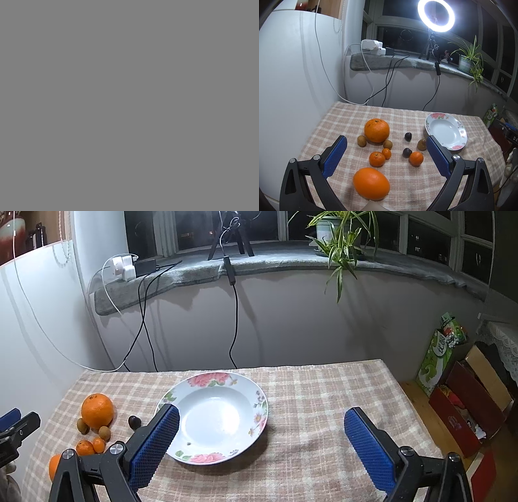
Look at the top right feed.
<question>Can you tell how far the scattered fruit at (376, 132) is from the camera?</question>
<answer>25.4 cm</answer>
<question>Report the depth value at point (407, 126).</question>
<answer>34.3 cm</answer>
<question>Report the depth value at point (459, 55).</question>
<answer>49.4 cm</answer>
